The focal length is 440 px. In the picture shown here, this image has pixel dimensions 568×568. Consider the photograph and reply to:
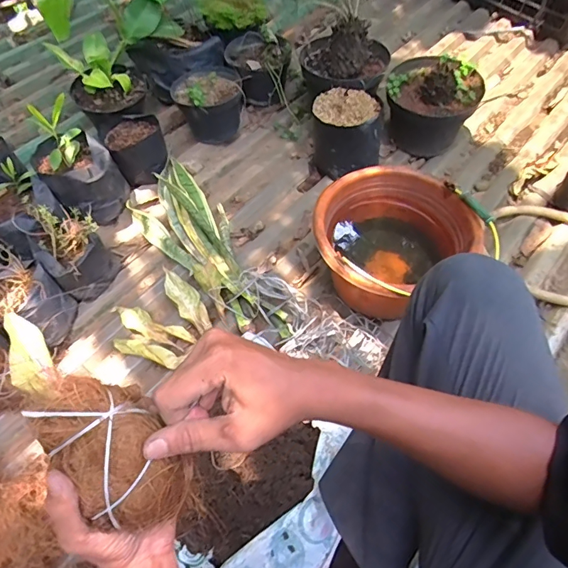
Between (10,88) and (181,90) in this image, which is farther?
(10,88)

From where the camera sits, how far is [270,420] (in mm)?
297

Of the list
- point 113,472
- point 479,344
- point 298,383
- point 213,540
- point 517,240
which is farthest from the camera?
point 517,240

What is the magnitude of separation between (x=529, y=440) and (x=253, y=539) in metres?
0.40

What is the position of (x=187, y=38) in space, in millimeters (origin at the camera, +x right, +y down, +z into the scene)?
(-255, -648, 1162)

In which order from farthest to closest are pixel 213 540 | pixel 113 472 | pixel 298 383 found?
1. pixel 213 540
2. pixel 298 383
3. pixel 113 472

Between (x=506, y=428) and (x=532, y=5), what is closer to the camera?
(x=506, y=428)

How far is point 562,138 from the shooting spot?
1153 millimetres

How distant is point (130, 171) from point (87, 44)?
282 millimetres

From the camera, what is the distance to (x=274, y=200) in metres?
1.03

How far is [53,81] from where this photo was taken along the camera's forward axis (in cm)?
127.3

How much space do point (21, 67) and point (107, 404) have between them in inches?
54.90

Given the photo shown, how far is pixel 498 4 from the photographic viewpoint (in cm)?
155.3

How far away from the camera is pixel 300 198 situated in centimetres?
104.2

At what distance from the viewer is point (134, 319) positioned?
85.0 cm

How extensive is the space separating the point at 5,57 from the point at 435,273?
1472mm

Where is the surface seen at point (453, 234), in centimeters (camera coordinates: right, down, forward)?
(30.9, -9.1, 80.2)

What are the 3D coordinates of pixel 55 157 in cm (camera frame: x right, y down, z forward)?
(-45.9, -25.5, 88.5)

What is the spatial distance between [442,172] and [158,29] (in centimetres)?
76.7

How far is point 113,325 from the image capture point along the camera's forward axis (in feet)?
2.80

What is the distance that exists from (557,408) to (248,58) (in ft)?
3.63

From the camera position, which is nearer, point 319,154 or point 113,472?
point 113,472

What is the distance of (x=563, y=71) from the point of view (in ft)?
4.63
